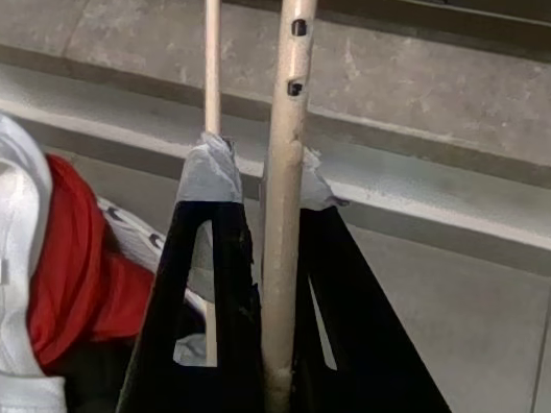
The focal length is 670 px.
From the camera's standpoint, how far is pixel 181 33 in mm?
611

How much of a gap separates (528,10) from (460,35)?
0.06m

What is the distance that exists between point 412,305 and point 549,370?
0.499 feet

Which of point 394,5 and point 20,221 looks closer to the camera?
point 20,221

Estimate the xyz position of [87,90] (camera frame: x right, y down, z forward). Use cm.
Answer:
(-21.3, -13.1, 73.9)

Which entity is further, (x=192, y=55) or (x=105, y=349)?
(x=192, y=55)

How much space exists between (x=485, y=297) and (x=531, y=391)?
10.6cm

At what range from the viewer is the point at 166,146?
2.659 feet

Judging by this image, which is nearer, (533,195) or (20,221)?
(20,221)

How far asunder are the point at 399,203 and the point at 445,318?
0.14 m

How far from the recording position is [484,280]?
796 millimetres

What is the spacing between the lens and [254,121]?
2.096 feet

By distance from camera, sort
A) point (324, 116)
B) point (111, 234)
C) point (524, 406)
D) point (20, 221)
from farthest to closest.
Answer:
1. point (524, 406)
2. point (324, 116)
3. point (111, 234)
4. point (20, 221)

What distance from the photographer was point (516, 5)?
538 millimetres

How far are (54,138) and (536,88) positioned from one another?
578 mm

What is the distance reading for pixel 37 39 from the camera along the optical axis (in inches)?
24.57

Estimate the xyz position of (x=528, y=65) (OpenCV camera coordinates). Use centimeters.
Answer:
(20.3, -11.6, 57.6)

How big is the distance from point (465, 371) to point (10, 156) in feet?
1.80

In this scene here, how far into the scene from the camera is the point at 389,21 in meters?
0.58

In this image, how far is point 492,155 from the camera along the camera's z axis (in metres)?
0.56

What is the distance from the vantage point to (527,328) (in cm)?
77.8

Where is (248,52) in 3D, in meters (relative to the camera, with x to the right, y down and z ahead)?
(-0.025, -0.137, 0.600)

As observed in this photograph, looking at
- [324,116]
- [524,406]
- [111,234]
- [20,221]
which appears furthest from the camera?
[524,406]
